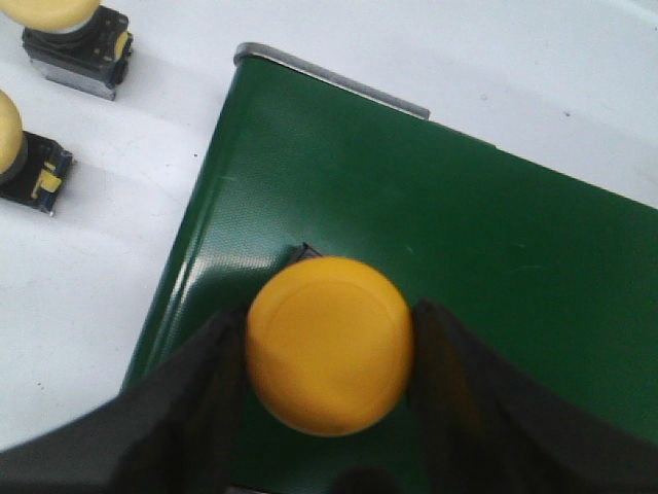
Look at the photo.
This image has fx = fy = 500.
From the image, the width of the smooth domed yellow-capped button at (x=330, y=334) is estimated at 4.0 cm.
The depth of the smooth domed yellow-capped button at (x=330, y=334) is 11.8 cm.
